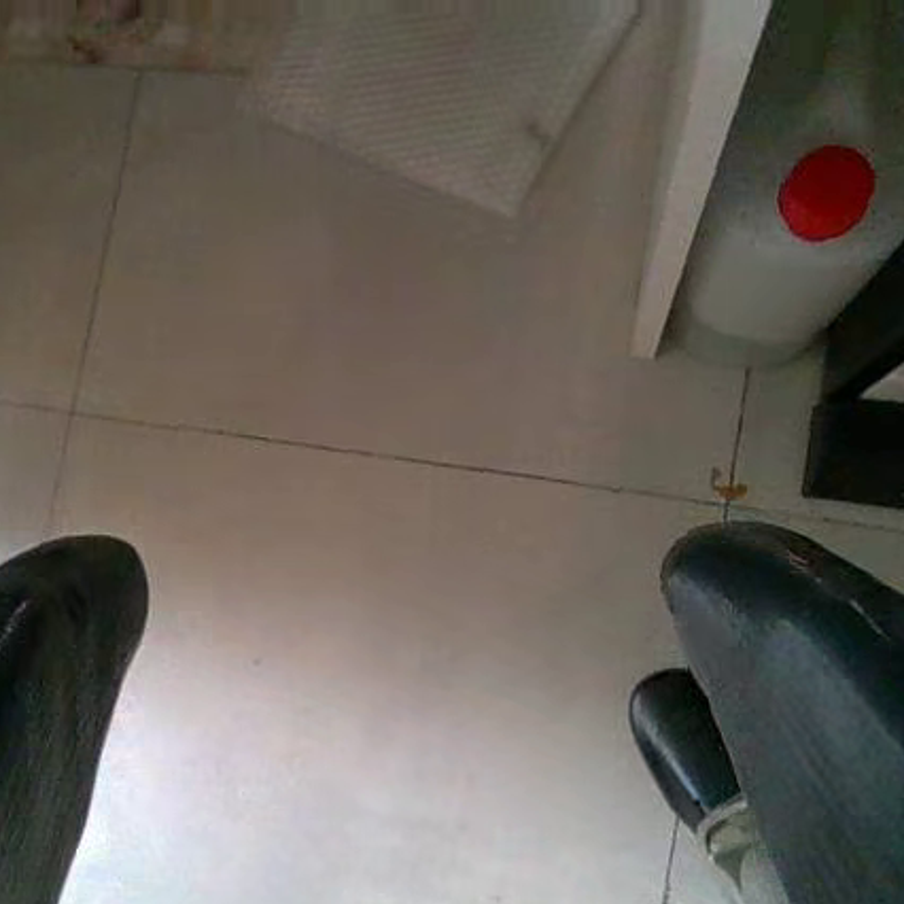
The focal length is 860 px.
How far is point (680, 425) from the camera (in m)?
0.619
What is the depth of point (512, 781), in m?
0.620
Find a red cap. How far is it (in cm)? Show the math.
Position in the image: (826, 192)
Edges: (797, 163), (855, 222)
Size in the image = √((855 - 797)² + (222 - 163)²) = 83 px
True size ≈ 4.1 cm
Distance = focal length · true size / size in the image = 860 · 4.1 / 83 = 42.5 cm
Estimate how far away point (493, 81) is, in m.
0.659
